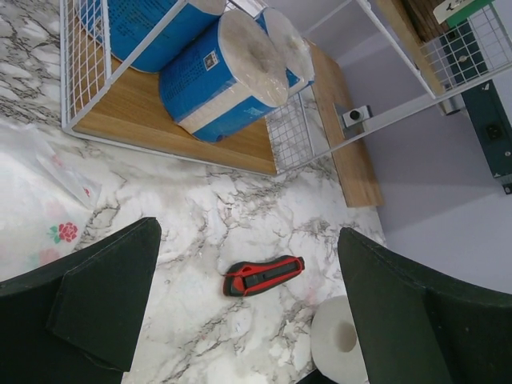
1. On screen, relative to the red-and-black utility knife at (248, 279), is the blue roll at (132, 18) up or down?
up
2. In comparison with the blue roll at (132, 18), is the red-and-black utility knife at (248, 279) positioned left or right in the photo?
right
